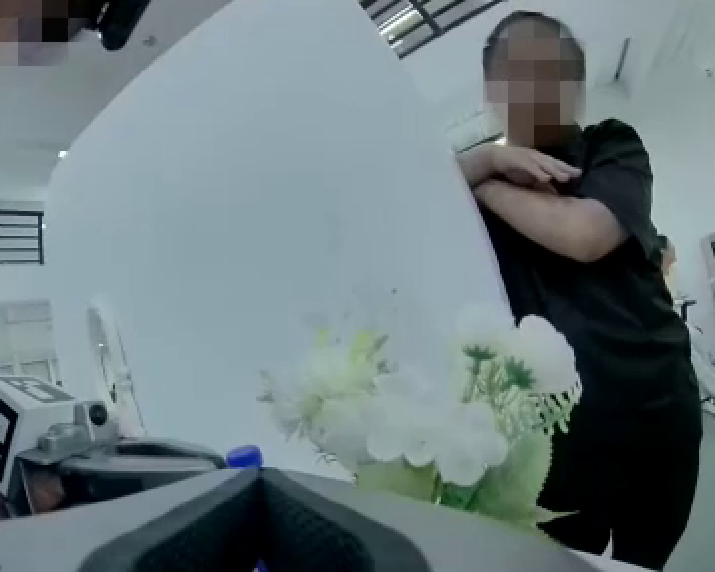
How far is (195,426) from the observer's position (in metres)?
0.699

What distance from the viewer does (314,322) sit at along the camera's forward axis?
567 millimetres

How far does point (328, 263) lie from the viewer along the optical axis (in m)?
0.562

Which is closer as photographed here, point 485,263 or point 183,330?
point 485,263

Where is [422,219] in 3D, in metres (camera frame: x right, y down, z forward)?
(0.108, -0.109, 0.514)

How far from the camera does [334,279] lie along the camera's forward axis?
55.5 cm

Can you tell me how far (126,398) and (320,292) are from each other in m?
0.954

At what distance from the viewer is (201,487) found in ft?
0.238

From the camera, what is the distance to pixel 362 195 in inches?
21.60

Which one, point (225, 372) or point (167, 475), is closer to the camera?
point (167, 475)

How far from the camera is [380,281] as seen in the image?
0.528 meters

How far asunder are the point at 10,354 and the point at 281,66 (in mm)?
4110

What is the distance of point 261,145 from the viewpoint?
637mm

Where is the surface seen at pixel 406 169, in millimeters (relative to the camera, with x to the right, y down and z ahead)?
(88, -198, 525)

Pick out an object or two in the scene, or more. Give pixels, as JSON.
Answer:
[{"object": "flowers", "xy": [445, 408]}]

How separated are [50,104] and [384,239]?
449.7cm

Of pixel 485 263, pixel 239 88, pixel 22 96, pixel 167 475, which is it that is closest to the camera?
pixel 167 475

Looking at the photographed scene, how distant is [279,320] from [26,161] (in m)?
4.276
